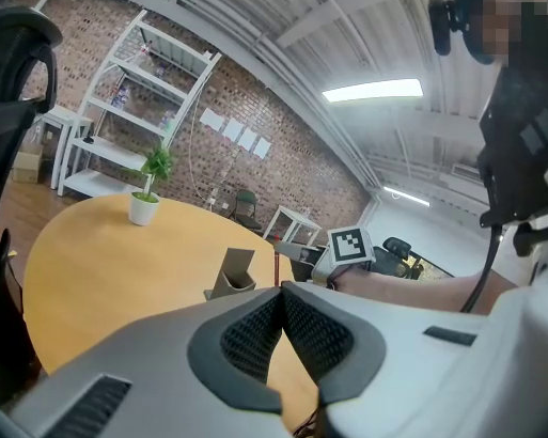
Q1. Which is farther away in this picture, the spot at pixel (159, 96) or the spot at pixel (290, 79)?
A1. The spot at pixel (290, 79) sits farther back.

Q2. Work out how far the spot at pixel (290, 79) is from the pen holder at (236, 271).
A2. Around 2.57 metres.

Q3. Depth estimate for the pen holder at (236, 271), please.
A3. I'd say 0.41 metres.

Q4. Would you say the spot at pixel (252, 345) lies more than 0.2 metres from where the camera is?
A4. nope

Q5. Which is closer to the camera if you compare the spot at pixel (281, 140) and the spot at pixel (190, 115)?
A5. I'd say the spot at pixel (190, 115).

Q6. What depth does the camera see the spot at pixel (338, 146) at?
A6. 3.20 metres or so.

